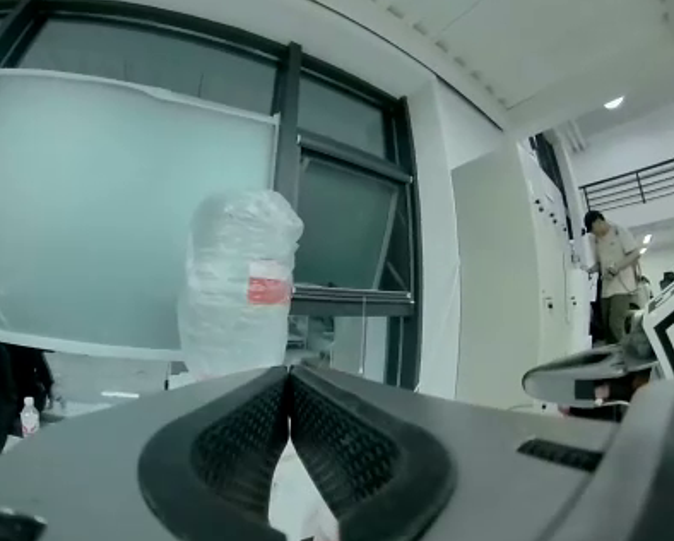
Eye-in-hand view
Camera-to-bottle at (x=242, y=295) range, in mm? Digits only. 497
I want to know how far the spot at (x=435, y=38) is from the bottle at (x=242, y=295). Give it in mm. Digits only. 2174
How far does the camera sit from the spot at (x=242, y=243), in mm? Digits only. 502
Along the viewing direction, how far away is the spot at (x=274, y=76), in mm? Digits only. 1280
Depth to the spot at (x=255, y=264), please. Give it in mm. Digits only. 515
